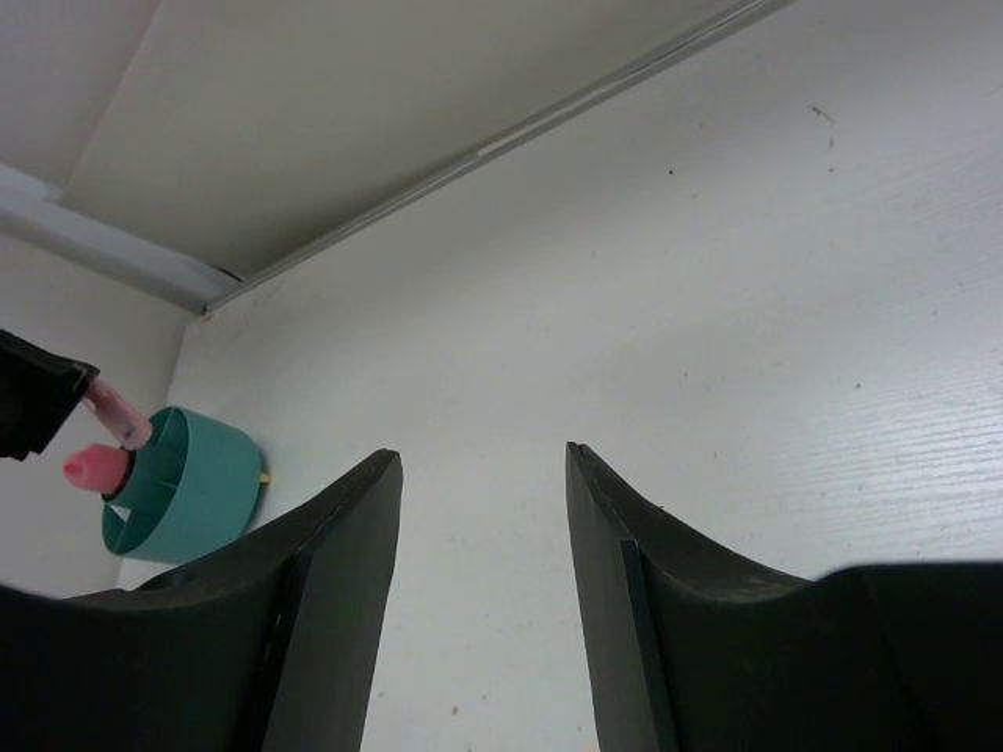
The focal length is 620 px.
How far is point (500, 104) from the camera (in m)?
0.613
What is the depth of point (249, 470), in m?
0.607
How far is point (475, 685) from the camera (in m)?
0.409
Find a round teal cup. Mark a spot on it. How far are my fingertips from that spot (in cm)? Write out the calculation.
Where the fingertips would meet: at (482, 460), depth ≈ 14.9 cm
Round teal cup: at (190, 492), depth ≈ 54.5 cm
Forward = object depth - fingertip depth = 54.5 - 14.9 = 39.6 cm
Right of the fingertips ≈ -27.3 cm
Down from the fingertips ≈ 8.0 cm
Straight-line distance = sqrt(forward^2 + right^2 + down^2) = sqrt(39.6^2 + (-27.3)^2 + 8.0^2) = 48.8 cm
